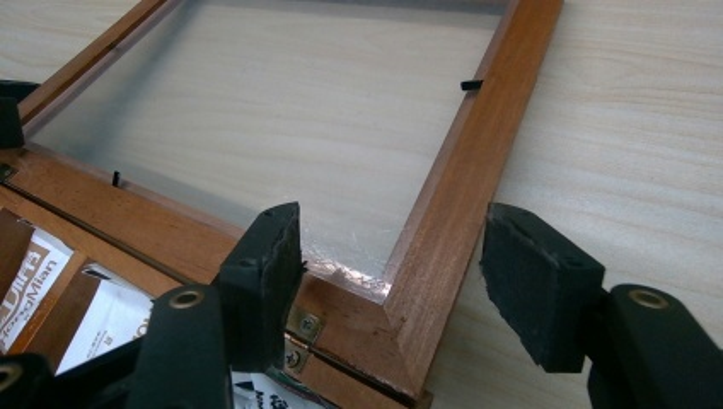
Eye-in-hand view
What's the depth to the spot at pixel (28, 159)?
17.5 cm.
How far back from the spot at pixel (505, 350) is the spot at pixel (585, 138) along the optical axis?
2.1 cm.
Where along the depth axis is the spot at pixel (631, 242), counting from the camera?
13.3 cm.
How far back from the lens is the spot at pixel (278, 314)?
7.9 cm.
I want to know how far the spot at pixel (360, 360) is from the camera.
9.5 cm.
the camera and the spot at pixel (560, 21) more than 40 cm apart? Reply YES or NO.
NO.
